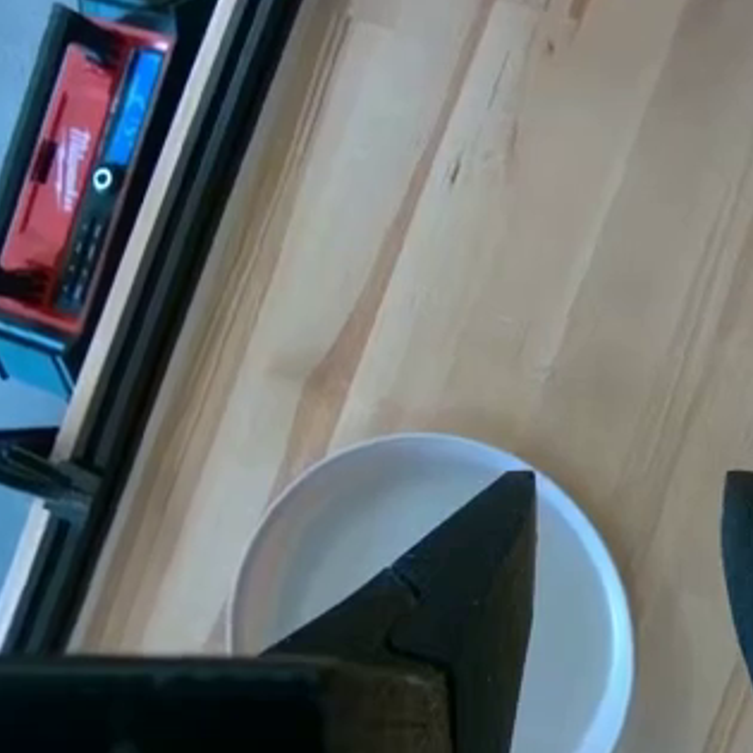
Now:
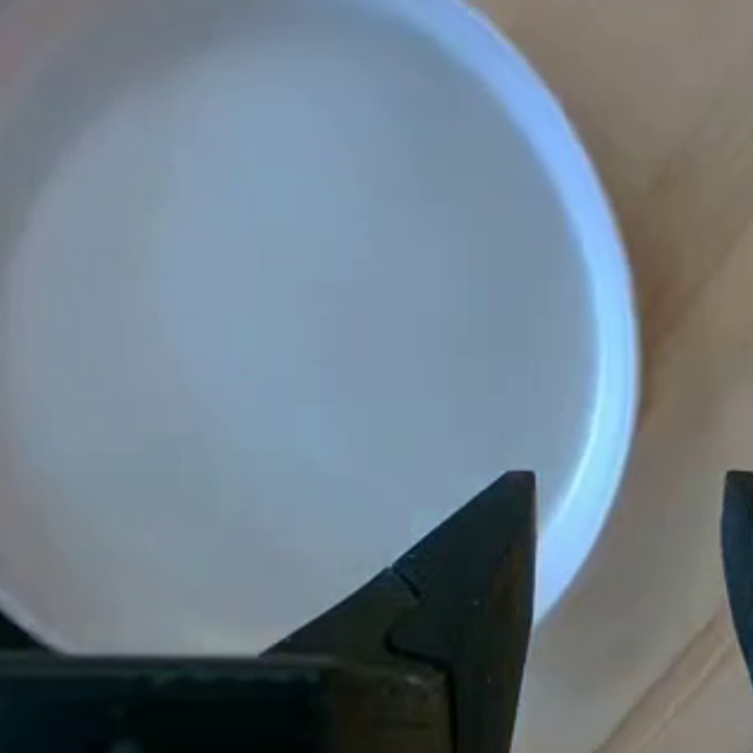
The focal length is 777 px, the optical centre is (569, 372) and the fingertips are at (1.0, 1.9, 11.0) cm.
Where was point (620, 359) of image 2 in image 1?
[624, 630]
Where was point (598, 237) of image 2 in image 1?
[609, 576]
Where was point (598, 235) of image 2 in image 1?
[609, 574]
